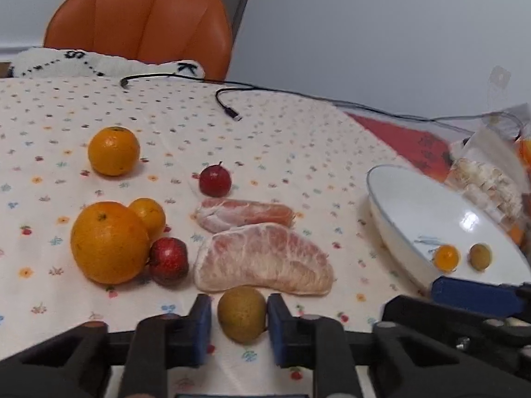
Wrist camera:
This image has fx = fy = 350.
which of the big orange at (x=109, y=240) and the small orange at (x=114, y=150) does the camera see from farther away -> The small orange is more distant.
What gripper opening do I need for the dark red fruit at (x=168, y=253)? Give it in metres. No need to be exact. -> It measures about 0.02 metres.
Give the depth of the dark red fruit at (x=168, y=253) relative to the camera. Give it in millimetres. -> Around 171 millimetres.
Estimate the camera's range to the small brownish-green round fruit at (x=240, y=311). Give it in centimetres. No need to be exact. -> The depth is 15 centimetres.
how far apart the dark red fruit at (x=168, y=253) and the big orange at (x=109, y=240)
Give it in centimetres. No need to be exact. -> Approximately 3 centimetres.
